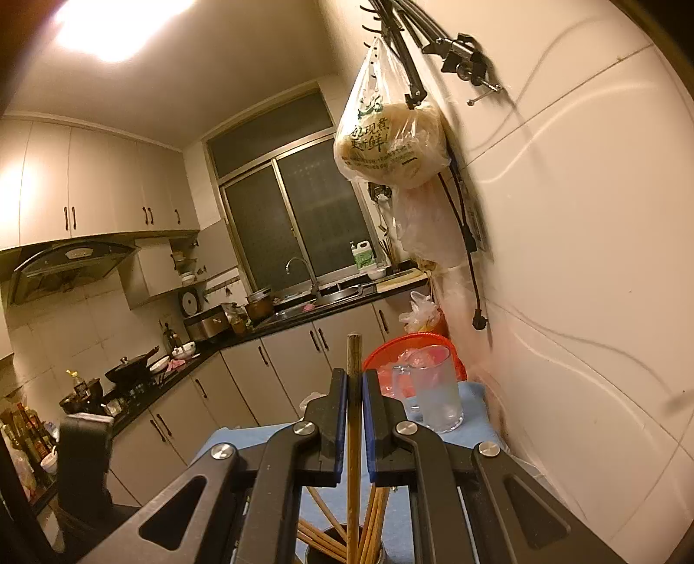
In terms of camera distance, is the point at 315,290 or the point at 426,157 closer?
the point at 426,157

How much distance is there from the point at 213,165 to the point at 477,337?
2.435 meters

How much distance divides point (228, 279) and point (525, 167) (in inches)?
87.68

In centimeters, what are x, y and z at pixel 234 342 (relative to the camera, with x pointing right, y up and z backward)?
(-75.5, -23.7, -161.4)

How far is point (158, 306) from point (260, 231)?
3.453 ft

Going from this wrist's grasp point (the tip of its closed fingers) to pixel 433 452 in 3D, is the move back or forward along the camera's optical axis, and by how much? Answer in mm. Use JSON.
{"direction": "back", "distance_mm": 60}

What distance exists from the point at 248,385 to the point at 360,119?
1.728m

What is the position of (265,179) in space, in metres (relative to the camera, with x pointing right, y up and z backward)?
(-0.707, 1.050, -1.960)

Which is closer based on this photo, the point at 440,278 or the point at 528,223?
the point at 528,223

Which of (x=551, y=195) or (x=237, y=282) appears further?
(x=237, y=282)

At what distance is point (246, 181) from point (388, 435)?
2.368 meters

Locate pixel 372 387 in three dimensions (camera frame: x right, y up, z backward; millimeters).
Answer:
(9, -34, -107)

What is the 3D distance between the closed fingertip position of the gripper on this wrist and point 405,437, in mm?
55

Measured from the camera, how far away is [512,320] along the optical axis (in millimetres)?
455

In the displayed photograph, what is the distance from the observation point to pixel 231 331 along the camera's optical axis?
1.730 metres

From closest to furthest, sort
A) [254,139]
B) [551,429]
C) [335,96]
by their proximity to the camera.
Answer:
[551,429] < [335,96] < [254,139]

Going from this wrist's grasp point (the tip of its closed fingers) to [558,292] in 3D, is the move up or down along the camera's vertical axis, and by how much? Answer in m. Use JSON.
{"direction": "up", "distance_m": 0.054}

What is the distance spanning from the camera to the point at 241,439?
0.591 metres

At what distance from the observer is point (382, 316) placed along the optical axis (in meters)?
1.482

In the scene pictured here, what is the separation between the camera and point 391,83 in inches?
14.88

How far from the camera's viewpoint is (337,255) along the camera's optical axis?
2.077 m

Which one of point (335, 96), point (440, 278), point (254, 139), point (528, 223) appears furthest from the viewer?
point (254, 139)

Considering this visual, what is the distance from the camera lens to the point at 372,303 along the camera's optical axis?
1.473 metres

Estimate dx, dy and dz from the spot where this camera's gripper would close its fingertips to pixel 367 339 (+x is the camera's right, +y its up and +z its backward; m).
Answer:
(0.096, -0.158, -1.397)

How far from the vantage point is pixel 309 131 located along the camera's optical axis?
6.013ft

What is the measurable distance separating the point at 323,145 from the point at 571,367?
7.154 ft

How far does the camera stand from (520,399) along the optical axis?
1.570ft
